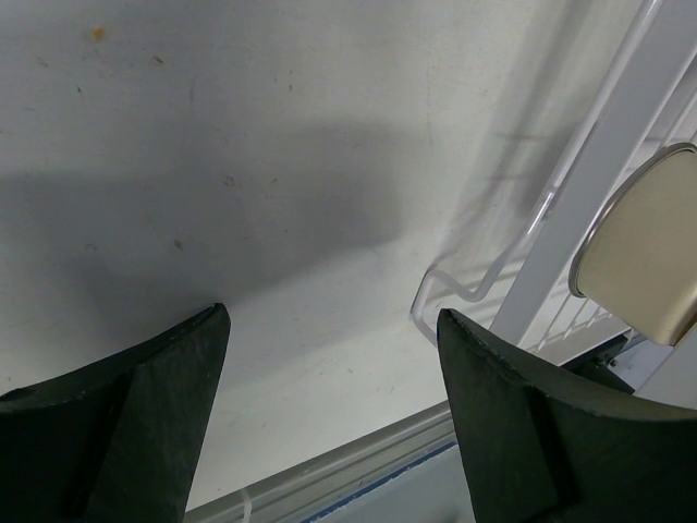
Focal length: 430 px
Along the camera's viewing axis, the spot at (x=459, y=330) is 12.1cm out.
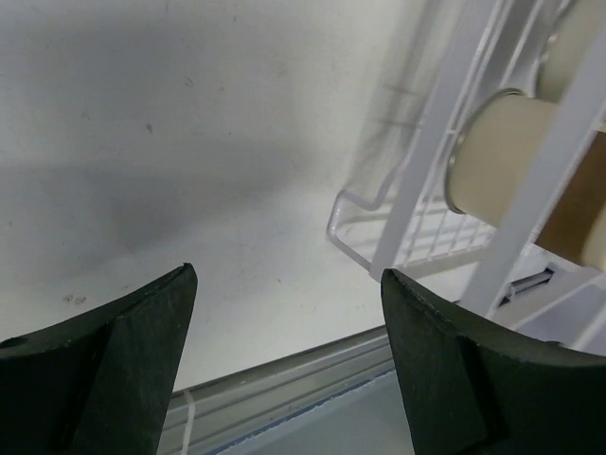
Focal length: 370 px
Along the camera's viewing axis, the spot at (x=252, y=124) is 17.4cm out.
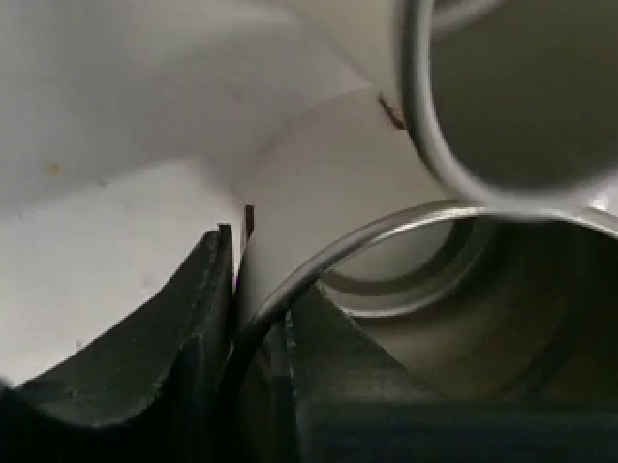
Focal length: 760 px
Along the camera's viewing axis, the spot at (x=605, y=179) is 9.8cm out.
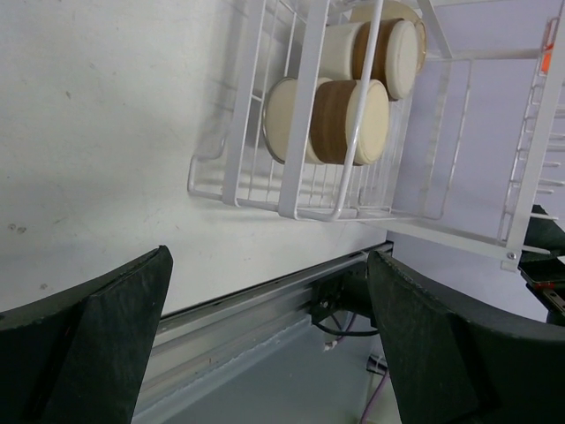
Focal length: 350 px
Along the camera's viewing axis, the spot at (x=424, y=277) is 10.6cm out.
